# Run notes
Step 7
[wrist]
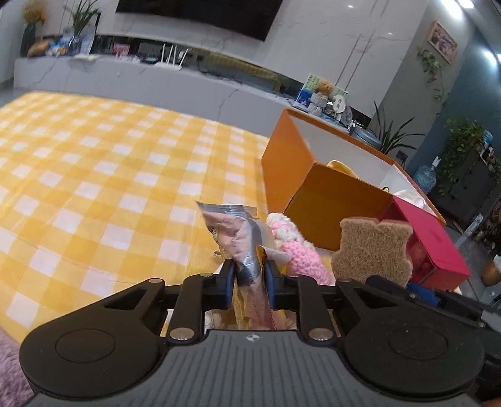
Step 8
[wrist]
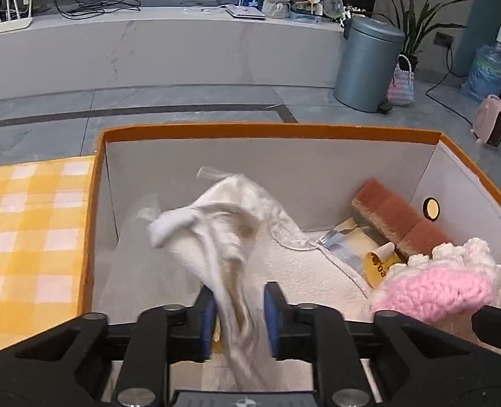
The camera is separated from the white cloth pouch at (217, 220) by 14.5 centimeters.
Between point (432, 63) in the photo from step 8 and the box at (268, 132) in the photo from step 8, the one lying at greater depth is point (432, 63) in the photo from step 8.
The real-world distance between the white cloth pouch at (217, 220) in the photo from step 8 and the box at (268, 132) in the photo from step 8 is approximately 13.6 centimeters.
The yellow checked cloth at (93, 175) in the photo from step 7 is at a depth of 26.9 centimeters.
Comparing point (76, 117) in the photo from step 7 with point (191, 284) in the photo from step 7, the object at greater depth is point (76, 117) in the photo from step 7.
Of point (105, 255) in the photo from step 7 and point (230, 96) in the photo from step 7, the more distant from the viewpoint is point (230, 96) in the photo from step 7.
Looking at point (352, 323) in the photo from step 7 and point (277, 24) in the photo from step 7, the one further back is point (277, 24) in the photo from step 7.
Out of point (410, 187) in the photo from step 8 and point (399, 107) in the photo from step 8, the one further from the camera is point (399, 107) in the photo from step 8.
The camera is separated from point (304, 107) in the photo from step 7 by 177.5 centimeters.
